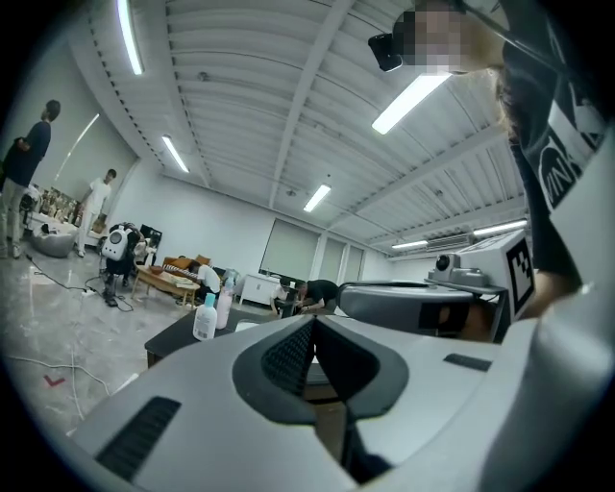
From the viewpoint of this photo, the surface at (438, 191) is 2.011 meters away.
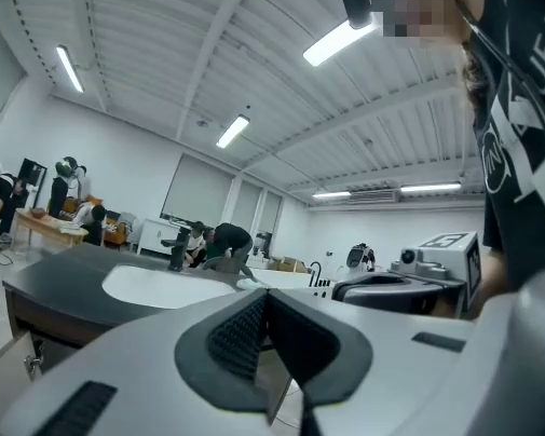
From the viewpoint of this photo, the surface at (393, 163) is 2.756 meters away.
